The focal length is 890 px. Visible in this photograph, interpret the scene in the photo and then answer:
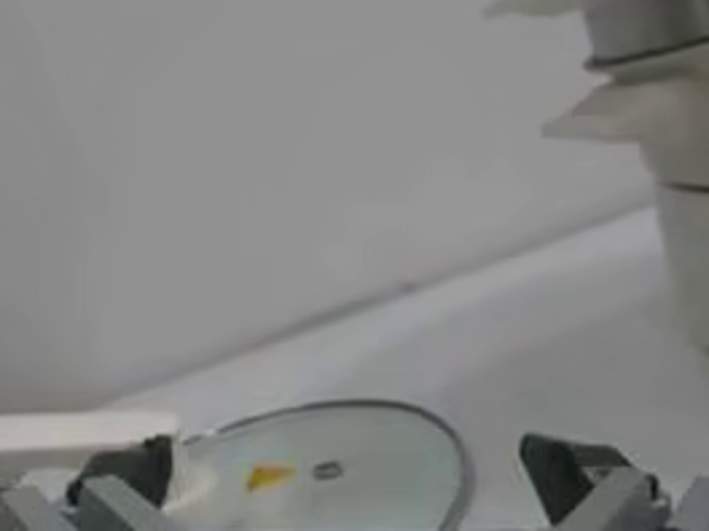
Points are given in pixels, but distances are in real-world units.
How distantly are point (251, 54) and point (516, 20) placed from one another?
0.727 feet

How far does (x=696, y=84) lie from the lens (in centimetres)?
33.0

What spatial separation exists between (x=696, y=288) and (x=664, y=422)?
5.8 centimetres

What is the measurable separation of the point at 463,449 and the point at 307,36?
0.43m

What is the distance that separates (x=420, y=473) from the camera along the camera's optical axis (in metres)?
0.41

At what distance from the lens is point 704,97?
1.084 feet

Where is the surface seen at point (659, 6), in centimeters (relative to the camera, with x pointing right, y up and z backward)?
(11.1, 9.5, -33.1)

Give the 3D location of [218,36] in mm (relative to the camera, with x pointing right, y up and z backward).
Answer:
(-115, 192, -736)

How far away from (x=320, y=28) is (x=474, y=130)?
15.4cm

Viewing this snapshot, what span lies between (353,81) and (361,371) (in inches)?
10.20

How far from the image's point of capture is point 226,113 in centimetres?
75.2

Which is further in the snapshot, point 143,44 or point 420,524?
point 143,44

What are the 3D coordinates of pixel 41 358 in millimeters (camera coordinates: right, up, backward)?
(-292, -86, -809)

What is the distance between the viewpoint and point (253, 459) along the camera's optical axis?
0.51m

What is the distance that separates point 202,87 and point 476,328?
31.6 cm

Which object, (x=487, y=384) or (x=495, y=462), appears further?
(x=487, y=384)

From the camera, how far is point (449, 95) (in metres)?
0.75

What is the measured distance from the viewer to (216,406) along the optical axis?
0.66 meters

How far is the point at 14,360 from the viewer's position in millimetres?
811

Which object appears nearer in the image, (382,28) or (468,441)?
(468,441)

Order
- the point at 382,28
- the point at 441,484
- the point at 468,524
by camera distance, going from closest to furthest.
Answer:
the point at 468,524 < the point at 441,484 < the point at 382,28

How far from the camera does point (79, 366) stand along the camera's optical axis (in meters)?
0.81

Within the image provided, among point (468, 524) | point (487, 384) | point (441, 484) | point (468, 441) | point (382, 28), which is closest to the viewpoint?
point (468, 524)
